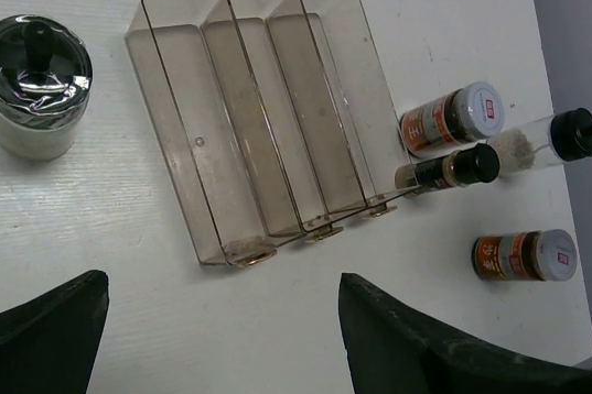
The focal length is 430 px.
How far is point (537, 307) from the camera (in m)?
0.625
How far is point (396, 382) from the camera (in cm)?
9.4
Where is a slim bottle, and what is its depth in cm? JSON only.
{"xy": [557, 140], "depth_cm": 52.2}
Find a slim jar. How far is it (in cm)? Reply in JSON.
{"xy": [537, 255], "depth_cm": 49.4}
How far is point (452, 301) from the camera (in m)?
0.547
